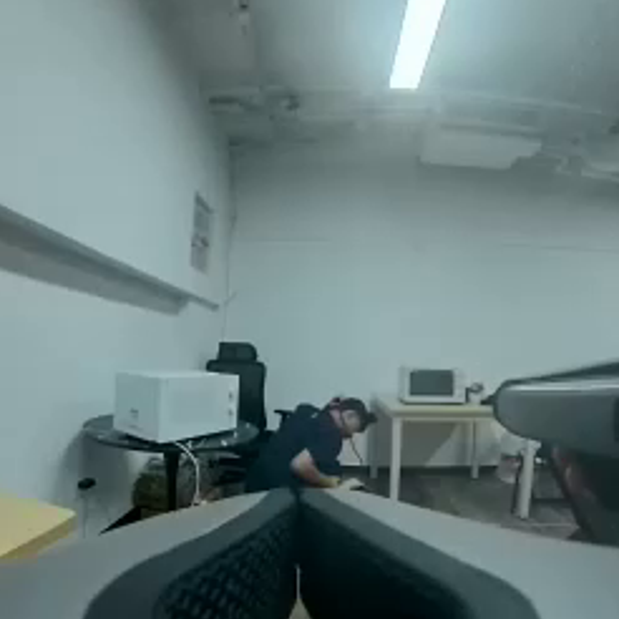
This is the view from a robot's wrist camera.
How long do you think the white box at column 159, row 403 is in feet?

1.7 ft

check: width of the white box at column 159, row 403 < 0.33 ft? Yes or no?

no

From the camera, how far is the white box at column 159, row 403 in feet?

4.3 ft

